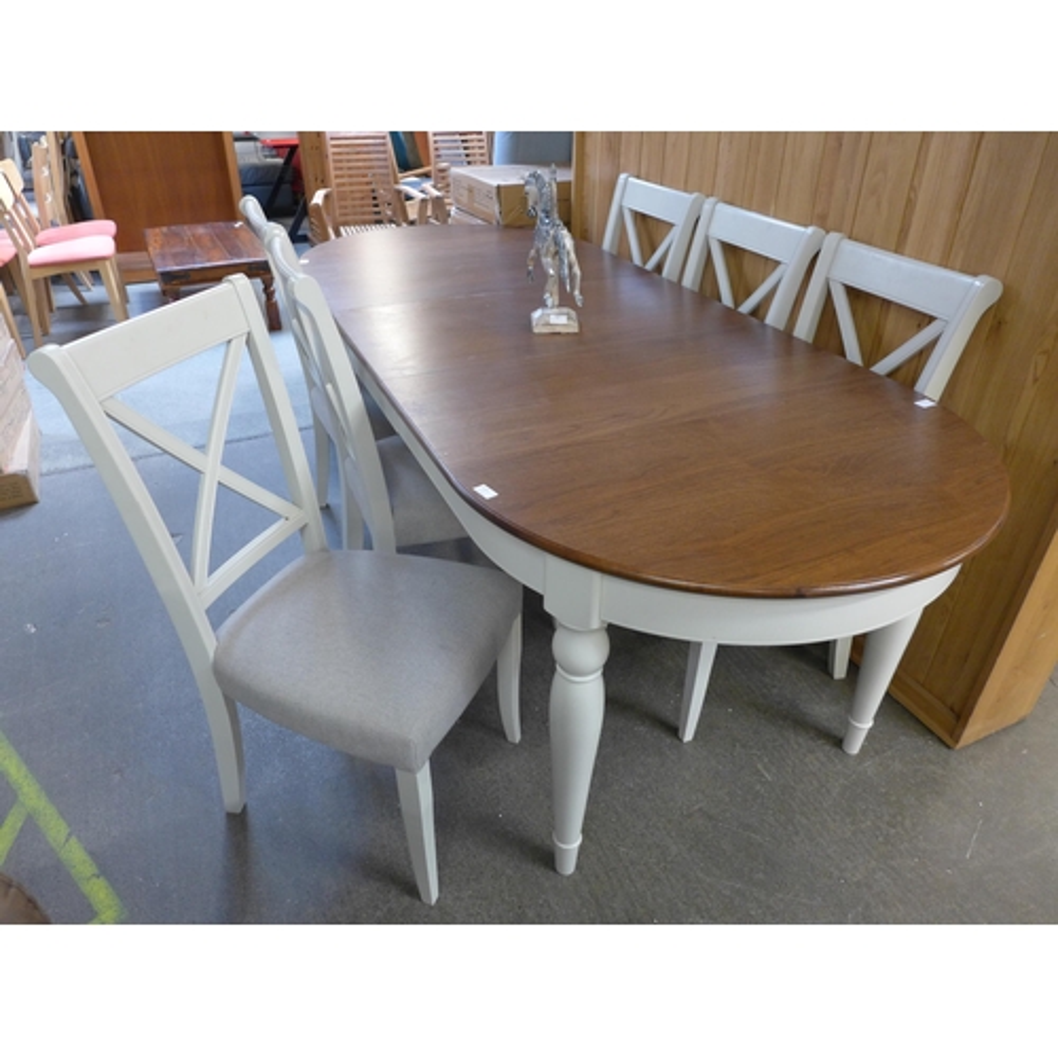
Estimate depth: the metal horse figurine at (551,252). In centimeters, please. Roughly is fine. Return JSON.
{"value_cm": 230}
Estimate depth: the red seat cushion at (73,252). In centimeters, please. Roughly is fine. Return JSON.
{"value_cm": 461}
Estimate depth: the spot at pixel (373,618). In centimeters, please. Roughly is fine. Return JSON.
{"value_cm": 192}
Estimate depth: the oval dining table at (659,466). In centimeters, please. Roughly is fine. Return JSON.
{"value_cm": 180}
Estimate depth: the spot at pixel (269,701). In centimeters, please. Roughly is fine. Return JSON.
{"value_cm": 181}
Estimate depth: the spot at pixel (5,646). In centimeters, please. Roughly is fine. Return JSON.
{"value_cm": 259}
